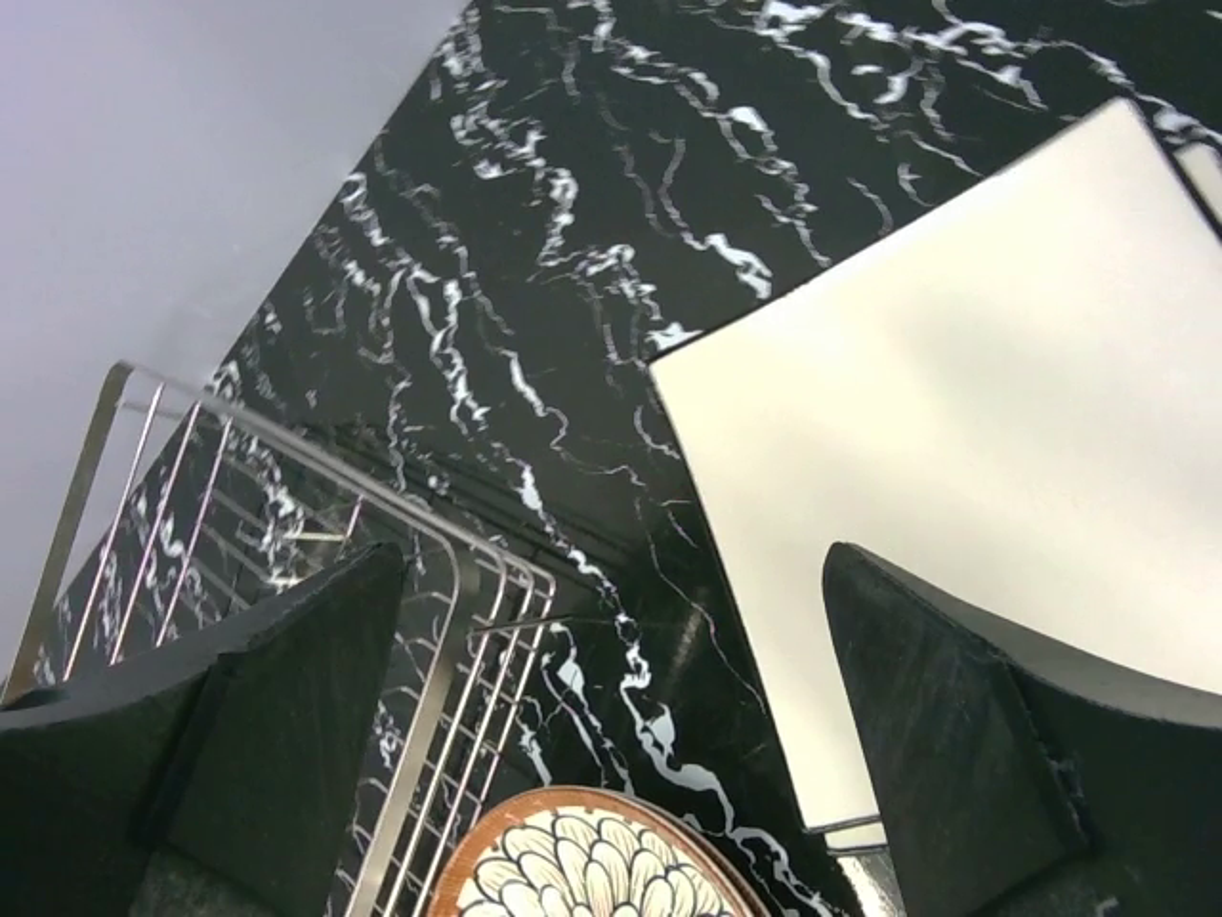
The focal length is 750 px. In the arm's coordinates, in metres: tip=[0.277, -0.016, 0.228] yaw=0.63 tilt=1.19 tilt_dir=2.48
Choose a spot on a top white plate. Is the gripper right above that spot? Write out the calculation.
Top white plate: pixel (982, 405)
Where the gripper would land: (901, 606)
Error right in the image ≈ 0.046 m
Error up in the image ≈ 0.074 m
Image right, in the arm's axes = (cos(yaw), sin(yaw)) = (cos(0.63), sin(0.63)) = (0.808, 0.589)
Image up, in the arm's axes = (-sin(yaw), cos(yaw)) = (-0.589, 0.808)
Move = error right × image right + error up × image up = 0.046 × (0.808, 0.589) + 0.074 × (-0.589, 0.808) = (-0.006, 0.087) m
Target = tip + move = (0.277, -0.016) + (-0.006, 0.087) = (0.271, 0.071) m
Length of the move = √((-0.006)² + 0.087²) = 0.087 m
Lined up (within 0.02 m)? 0.087 ≥ 0.02, so no
